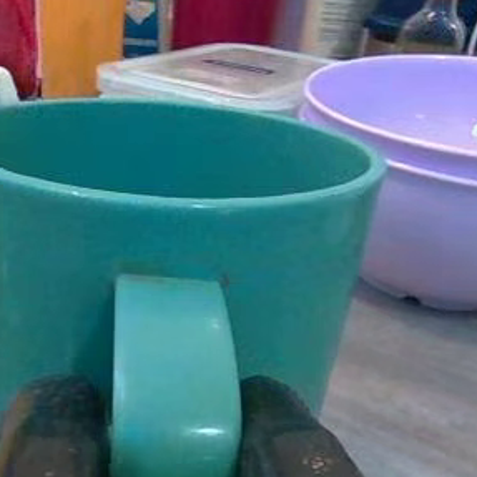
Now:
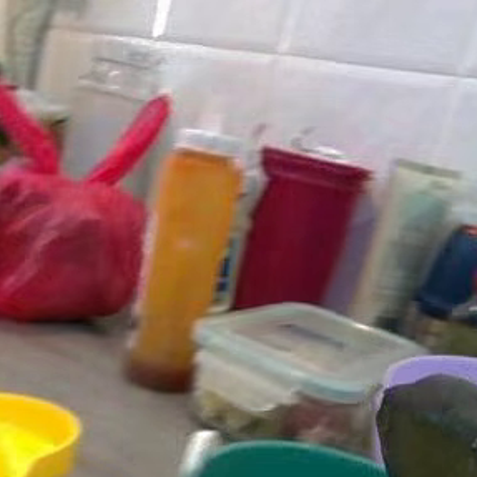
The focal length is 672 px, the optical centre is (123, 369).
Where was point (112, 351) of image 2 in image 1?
hidden
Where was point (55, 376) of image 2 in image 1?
out of view
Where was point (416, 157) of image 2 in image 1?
out of view
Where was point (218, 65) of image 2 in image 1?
out of view
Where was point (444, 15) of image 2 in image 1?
out of view
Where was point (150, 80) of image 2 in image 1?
out of view
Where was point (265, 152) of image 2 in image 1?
out of view
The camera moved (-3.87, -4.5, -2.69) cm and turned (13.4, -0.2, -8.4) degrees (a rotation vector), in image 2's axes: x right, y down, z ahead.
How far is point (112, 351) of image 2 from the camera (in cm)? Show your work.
Match in image 1: hidden, so can't triangulate
Depth ≈ 51.7 cm
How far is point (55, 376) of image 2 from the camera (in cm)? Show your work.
Match in image 1: out of view, so can't triangulate
Depth ≈ 45.6 cm
